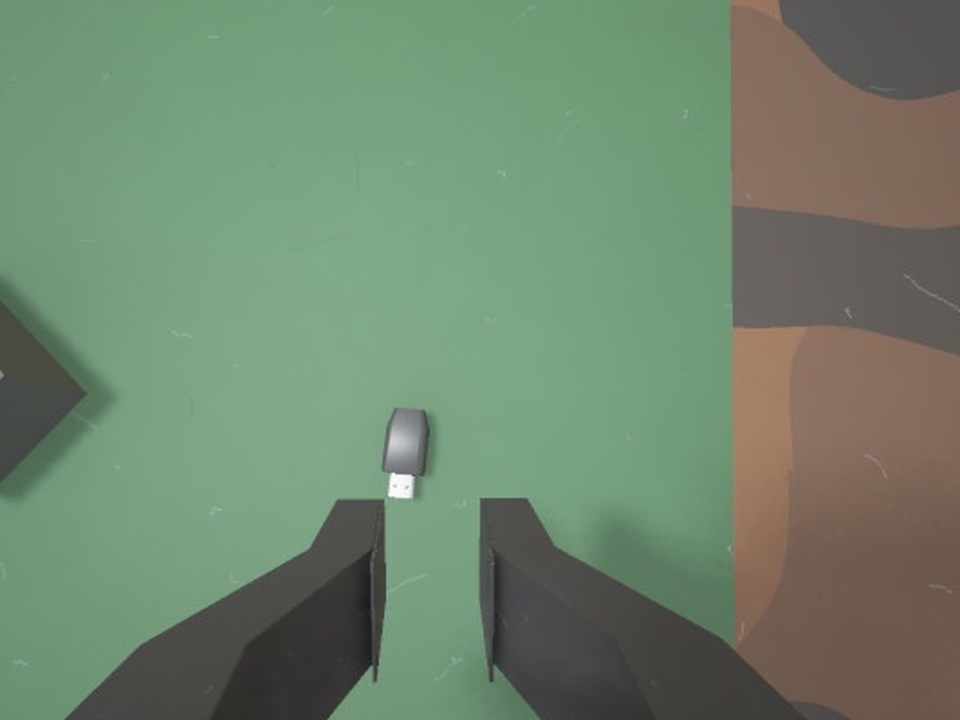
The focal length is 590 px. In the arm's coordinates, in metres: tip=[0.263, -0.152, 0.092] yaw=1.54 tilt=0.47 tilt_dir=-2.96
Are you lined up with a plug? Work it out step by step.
Plug: at (405, 450)
Going straight down, the gripper lands at: (455, 526)
Offset right in the image ~ -0.015 m
Offset up in the image ~ 0.023 m
Image right, in the arm's axes = (cos(yaw), sin(yaw)) = (cos(1.54), sin(1.54)) = (0.031, 1.000)
Image up, in the arm's axes = (-sin(yaw), cos(yaw)) = (-1.000, 0.031)
Move = offset right * image right + offset up * image up = -0.015 * (0.031, 1.000) + 0.023 * (-1.000, 0.031) = (-0.023, -0.014) m
Target = tip + move = (0.263, -0.152) + (-0.023, -0.014) = (0.240, -0.166) m
Length of the move = sqrt((-0.023)**2 + (-0.014)**2) = 0.027 m
Lined up (within 0.02 m)? 0.027 >= 0.02, so no
